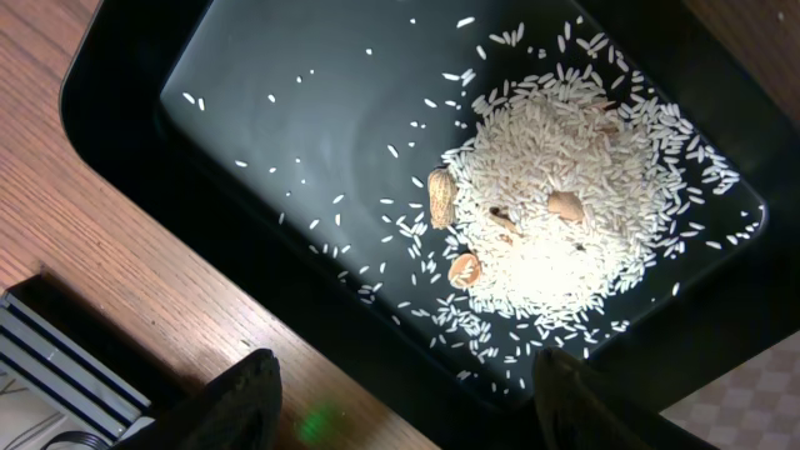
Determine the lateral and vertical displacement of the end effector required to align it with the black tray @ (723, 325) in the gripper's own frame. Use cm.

right by 13.8 cm, then down by 4.2 cm

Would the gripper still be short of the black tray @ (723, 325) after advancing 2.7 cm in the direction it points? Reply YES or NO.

YES

